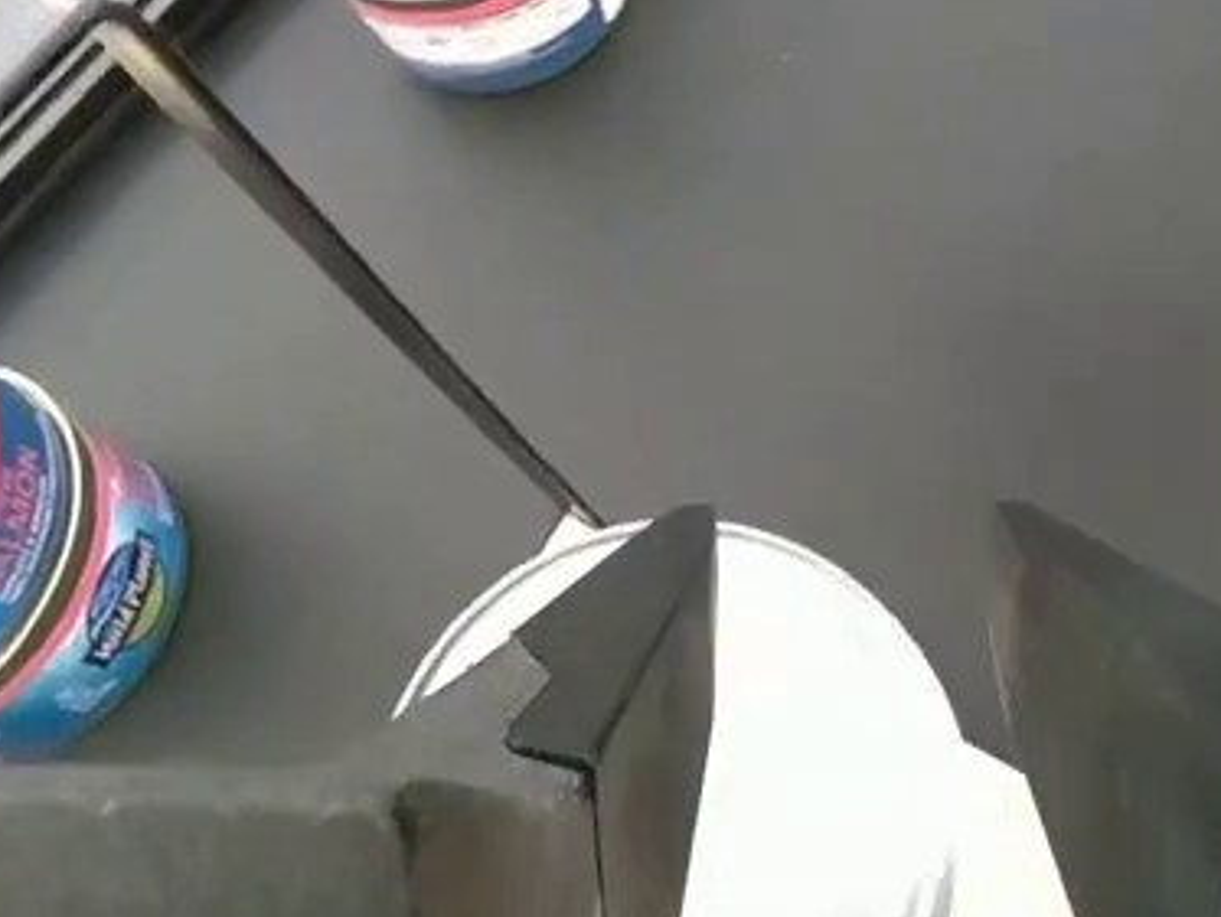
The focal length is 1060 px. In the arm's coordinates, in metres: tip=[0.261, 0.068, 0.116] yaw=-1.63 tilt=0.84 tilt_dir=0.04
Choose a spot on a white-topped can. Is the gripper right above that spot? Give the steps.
White-topped can: at (785, 732)
Spot straight below the gripper: (848, 628)
Gap right in the image ≈ -0.008 m
Gap up in the image ≈ -0.012 m
Image right, in the arm's axes = (cos(yaw), sin(yaw)) = (cos(-1.63), sin(-1.63)) = (-0.059, -0.998)
Image up, in the arm's axes = (-sin(yaw), cos(yaw)) = (0.998, -0.059)
Move = gap right × image right + gap up × image up = -0.008 × (-0.059, -0.998) + (-0.012) × (0.998, -0.059) = (-0.012, 0.009) m
Goal = tip + move = (0.261, 0.068) + (-0.012, 0.009) = (0.249, 0.077) m
Length of the move = √((-0.012)² + 0.009²) = 0.015 m
Lined up (within 0.02 m)? 0.015 < 0.02, so yes
